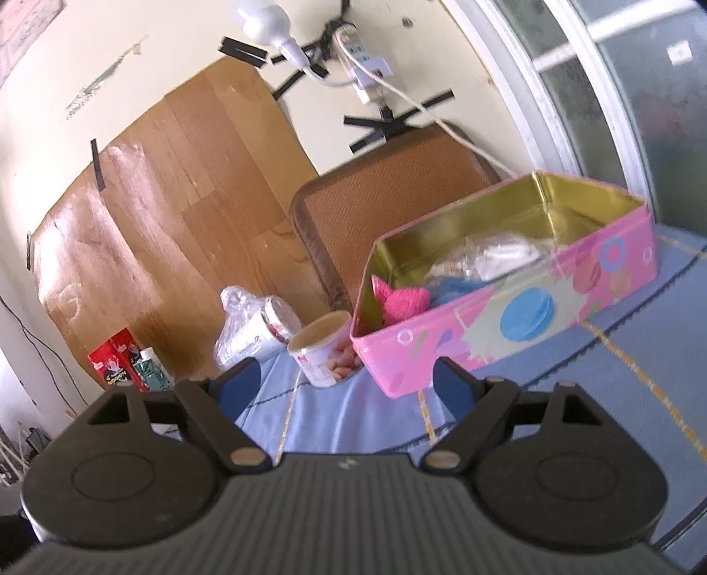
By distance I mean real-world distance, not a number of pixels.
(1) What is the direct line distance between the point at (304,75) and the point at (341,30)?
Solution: About 115 millimetres.
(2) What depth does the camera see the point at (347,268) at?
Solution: 555 millimetres, roughly.
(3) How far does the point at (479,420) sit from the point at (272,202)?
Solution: ~555 millimetres
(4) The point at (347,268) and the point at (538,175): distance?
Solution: Around 353 millimetres, point to point.
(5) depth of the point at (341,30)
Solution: The camera is 425 millimetres from the point at (341,30).
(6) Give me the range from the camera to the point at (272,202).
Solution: 569 millimetres from the camera.
